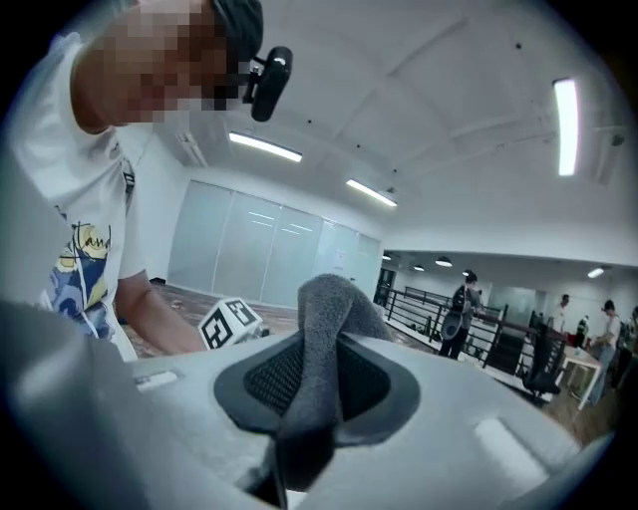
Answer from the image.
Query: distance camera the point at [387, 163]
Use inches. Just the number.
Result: 111
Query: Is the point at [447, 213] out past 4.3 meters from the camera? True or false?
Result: false
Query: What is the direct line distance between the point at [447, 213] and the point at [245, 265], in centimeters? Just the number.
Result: 456
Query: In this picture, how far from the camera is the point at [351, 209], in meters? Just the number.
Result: 3.92
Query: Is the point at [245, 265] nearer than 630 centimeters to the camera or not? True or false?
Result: true
